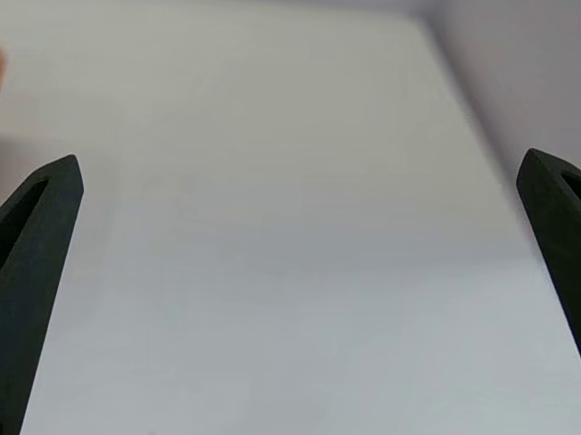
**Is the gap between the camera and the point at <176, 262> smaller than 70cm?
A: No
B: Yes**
B

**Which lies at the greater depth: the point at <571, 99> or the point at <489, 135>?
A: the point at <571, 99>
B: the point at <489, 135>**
B

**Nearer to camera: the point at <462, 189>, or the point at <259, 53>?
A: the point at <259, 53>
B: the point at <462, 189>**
B

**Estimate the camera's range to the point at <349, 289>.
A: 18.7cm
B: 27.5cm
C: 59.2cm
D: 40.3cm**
D

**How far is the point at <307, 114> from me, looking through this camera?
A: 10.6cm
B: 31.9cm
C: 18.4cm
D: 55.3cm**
D

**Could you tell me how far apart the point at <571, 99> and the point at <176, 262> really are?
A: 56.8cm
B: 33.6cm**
B

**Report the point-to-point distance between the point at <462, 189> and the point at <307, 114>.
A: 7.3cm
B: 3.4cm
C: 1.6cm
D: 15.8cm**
D

